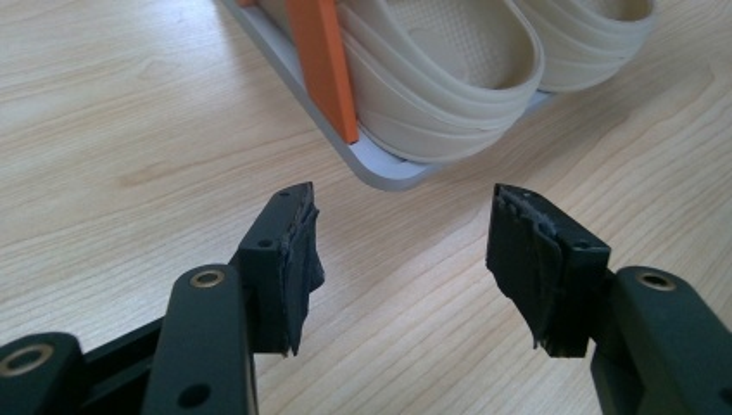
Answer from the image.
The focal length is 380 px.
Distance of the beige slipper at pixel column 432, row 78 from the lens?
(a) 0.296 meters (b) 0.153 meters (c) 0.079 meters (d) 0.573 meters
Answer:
b
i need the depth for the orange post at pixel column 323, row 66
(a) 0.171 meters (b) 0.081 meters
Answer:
a
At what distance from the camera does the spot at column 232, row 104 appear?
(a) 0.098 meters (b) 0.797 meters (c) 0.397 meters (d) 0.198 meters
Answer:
d
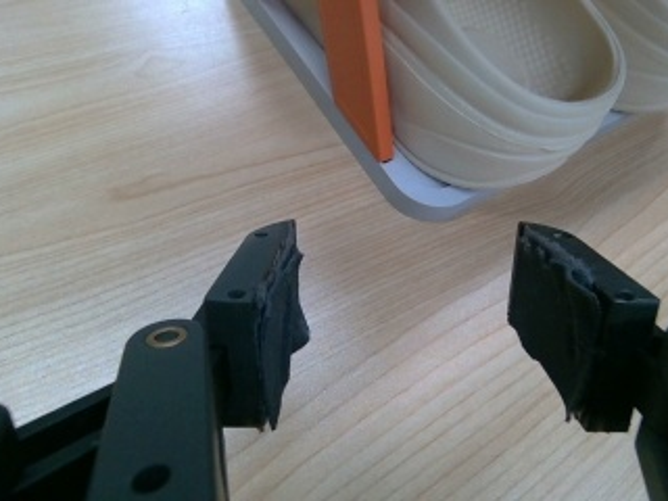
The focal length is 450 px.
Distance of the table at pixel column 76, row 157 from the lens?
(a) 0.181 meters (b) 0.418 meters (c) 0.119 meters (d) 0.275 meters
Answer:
a
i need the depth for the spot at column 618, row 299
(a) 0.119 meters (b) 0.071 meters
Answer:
b
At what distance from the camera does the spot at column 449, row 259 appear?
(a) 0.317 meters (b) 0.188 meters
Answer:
b
